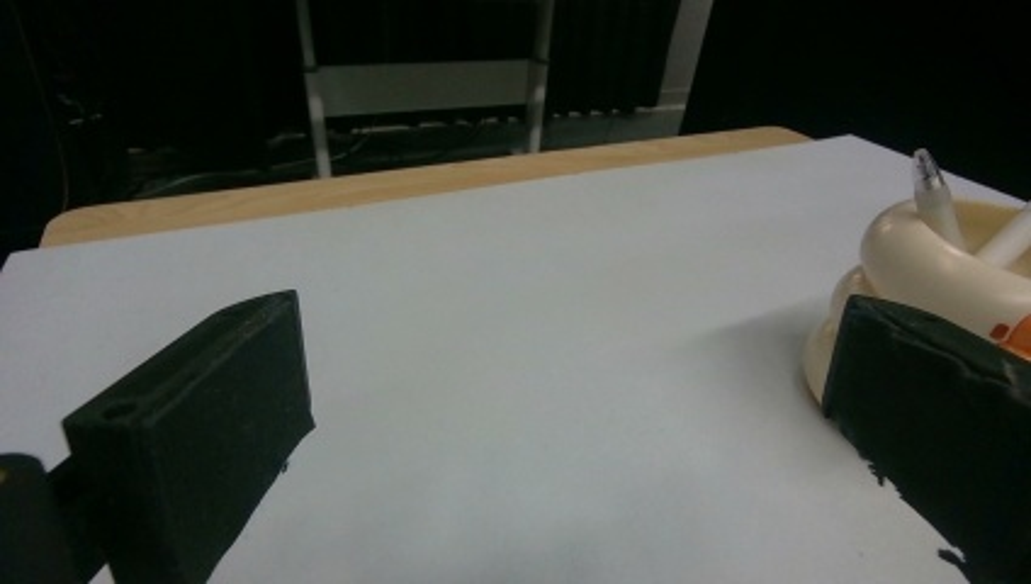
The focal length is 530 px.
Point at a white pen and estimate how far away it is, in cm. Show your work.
Pixel: (932, 195)
Opposite edges: (919, 149), (944, 238)
Span in pixels = √((944 - 919)² + (238 - 149)²) = 92 px
True span ≈ 3.8 cm
Depth = focal length × true span / span in pixels = 530 × 3.8 / 92 = 21.9 cm
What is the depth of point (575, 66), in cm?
230.5
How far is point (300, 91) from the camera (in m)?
1.632
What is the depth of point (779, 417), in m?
0.257
